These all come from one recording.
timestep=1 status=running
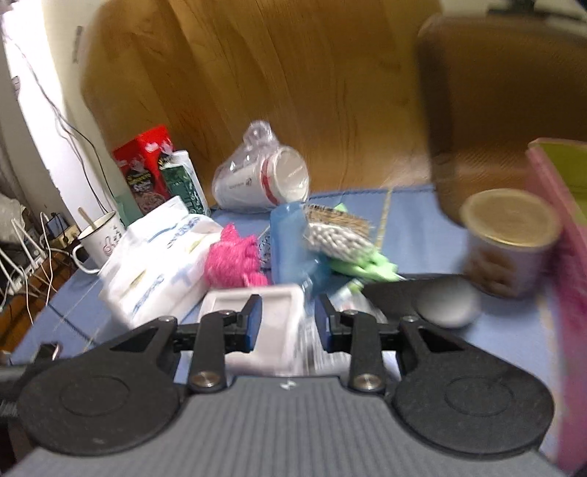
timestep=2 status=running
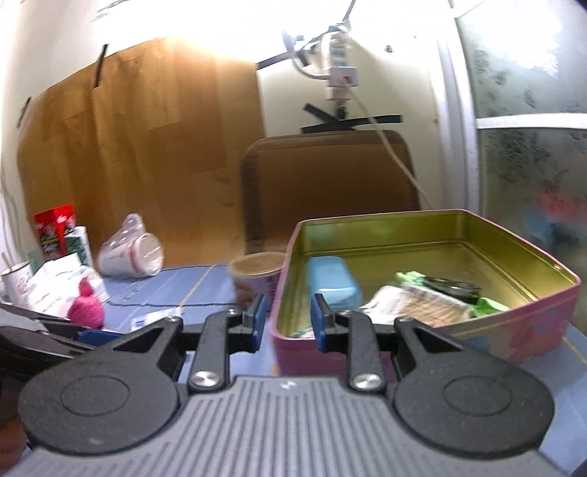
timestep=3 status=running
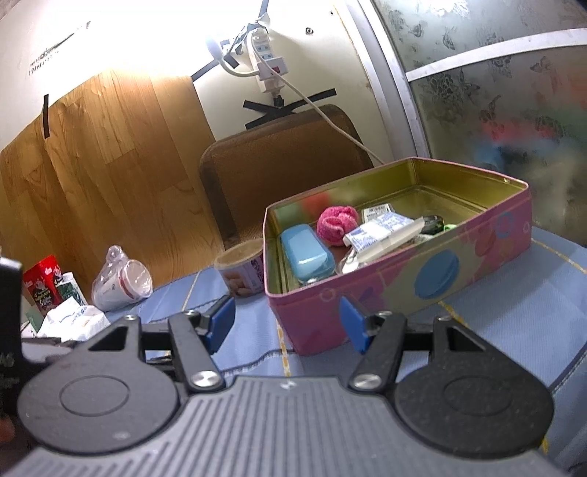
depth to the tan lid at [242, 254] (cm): 39
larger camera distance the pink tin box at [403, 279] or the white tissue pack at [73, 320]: white tissue pack
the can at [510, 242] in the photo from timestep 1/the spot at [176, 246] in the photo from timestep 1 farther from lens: spot at [176, 246] in the photo from timestep 1
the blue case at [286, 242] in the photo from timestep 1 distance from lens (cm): 26
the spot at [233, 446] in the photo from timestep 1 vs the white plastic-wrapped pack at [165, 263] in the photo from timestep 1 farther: white plastic-wrapped pack at [165, 263] in the photo from timestep 1
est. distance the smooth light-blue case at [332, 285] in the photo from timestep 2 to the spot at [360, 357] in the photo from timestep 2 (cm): 22
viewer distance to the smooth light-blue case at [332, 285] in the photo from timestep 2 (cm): 29
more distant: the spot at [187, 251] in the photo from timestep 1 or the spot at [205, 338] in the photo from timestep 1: spot at [187, 251] in the photo from timestep 1
